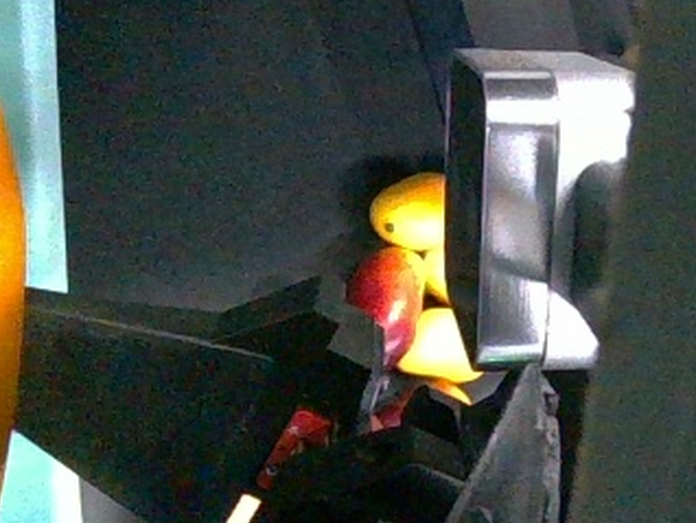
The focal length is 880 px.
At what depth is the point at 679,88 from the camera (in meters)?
0.07

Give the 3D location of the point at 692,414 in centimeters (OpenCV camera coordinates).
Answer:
(3.0, 1.3, 7.2)

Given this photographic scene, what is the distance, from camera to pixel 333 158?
70.5cm

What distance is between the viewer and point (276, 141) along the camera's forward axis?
0.66 m

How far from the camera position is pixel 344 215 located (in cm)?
69.8

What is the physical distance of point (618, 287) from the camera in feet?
0.25

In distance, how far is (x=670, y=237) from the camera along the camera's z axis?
72 mm

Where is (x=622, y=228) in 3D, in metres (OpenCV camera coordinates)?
(0.024, -0.003, 0.076)

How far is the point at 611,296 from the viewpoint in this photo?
0.08 meters

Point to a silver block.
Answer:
(522, 202)

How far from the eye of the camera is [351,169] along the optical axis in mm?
715
